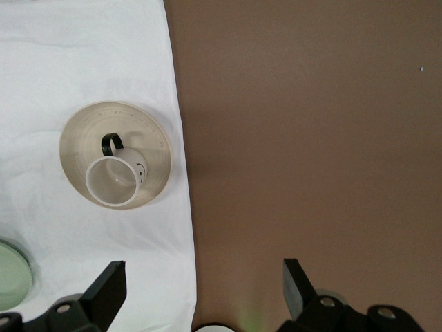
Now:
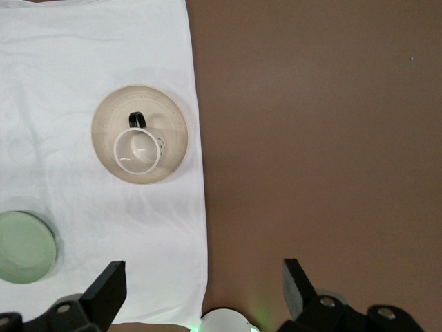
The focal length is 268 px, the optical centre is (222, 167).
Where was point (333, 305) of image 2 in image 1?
on the gripper
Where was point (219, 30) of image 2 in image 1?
[204, 35]
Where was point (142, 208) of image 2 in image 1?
[124, 231]
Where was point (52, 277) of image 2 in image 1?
[30, 301]
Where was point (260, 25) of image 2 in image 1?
[251, 29]
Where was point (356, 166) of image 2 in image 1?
[352, 184]
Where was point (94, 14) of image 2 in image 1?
[52, 13]
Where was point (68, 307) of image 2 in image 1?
on the gripper
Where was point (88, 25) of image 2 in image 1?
[45, 27]
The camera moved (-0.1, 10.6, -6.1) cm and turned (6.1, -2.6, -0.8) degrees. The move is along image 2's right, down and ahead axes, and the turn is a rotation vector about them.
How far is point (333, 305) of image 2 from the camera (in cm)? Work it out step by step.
In image 1: it moves with the camera, so can't triangulate
Depth ≈ 10.2 cm
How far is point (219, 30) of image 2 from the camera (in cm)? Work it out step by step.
In image 1: (204, 35)
Lens distortion: small
Without the rotation = (204, 35) rotated by (-6.1, 2.6, 0.8) degrees = (218, 69)
Disparity in y = 69 - 30 = 39 px
Pixels from centre = 69 - 167 = -98 px
Depth = (focal length * move down - pixels from centre * move ahead) / disparity = (268 * 10.6 - (-98) * (-6.1)) / 39 = (2840.8 - 597.8) / 39 = 2243 / 39 = 57.5 cm
